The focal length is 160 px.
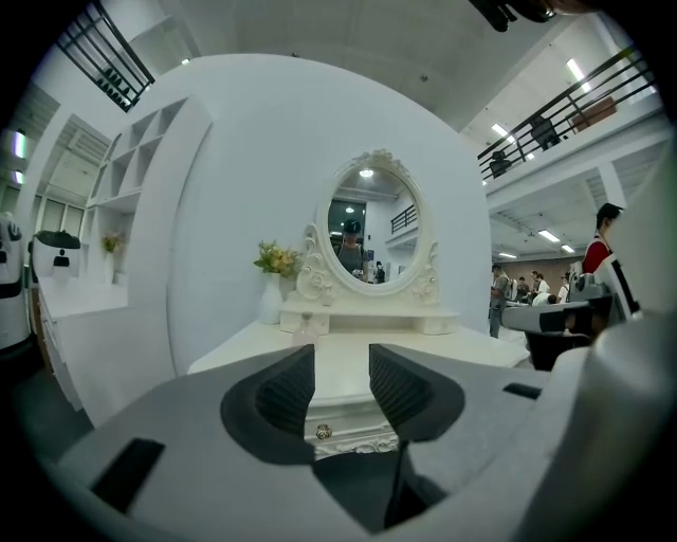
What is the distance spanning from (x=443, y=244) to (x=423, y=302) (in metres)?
0.324

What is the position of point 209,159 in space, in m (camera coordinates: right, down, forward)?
(-0.723, -0.617, 0.635)

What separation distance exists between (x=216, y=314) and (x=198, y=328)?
14.6cm

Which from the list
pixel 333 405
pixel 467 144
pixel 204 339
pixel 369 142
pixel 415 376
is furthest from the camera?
pixel 467 144

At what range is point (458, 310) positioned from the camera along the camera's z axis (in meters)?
0.735

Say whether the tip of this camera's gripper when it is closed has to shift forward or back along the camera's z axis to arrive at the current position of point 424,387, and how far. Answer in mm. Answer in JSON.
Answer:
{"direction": "back", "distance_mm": 57}

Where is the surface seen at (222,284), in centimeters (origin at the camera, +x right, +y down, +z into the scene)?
(-53.1, 6.6, 62.8)

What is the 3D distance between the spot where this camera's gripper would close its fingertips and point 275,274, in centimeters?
55.0

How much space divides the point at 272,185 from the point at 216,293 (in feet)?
1.853

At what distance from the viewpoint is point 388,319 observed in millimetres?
647

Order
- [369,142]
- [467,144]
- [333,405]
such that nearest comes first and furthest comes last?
[333,405] → [369,142] → [467,144]

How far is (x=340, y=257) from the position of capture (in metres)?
0.687

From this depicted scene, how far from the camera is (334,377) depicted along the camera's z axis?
30.0 cm

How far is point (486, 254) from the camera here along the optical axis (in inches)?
30.73

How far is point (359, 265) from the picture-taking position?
2.290ft

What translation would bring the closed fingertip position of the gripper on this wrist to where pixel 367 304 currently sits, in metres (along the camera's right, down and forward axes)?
(0.111, 0.095, 0.555)

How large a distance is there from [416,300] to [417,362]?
695 mm

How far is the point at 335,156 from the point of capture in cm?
69.1

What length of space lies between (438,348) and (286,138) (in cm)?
114.9

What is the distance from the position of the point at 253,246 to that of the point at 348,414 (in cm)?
68.1

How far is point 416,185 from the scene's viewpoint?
0.695 m

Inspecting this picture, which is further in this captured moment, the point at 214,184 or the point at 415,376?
the point at 214,184

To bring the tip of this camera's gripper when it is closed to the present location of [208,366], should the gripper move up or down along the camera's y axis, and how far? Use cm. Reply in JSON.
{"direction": "down", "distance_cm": 14.5}

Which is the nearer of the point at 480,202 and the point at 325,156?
the point at 325,156

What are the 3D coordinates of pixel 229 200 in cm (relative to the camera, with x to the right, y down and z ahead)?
(-53.1, -33.2, 64.1)

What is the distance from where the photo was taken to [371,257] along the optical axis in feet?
2.323

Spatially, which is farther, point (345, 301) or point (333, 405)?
point (345, 301)
